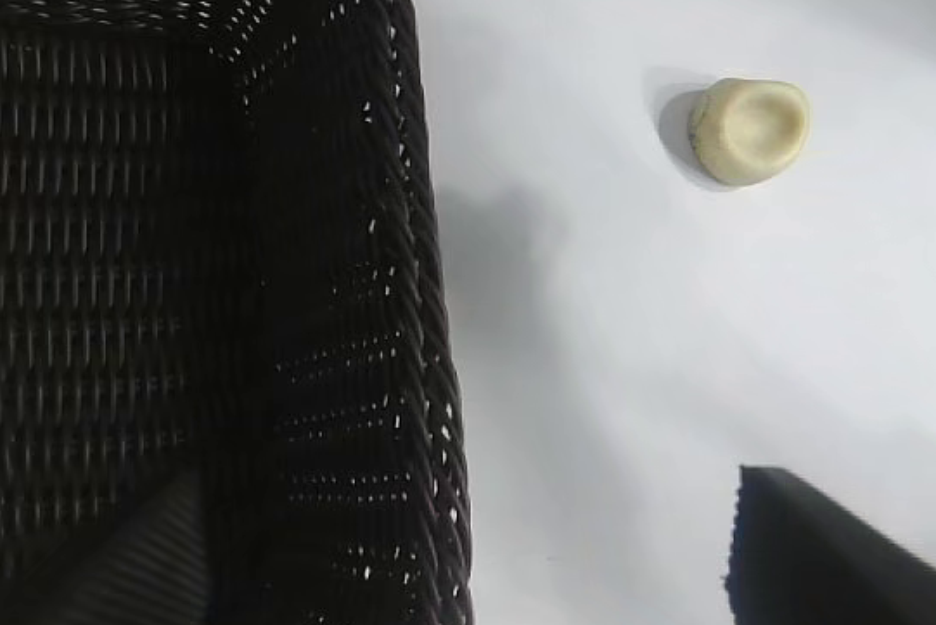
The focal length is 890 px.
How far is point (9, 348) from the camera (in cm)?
32.3
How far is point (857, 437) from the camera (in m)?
0.53
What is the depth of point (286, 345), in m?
0.35
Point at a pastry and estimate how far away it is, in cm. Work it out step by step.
Pixel: (753, 127)
Edges: (689, 132), (808, 132)
Apparent span = 808 − 689 = 119 px
Physical span ≈ 6.5 cm
Distance = focal length × physical span / apparent span = 890 × 6.5 / 119 = 48.6 cm
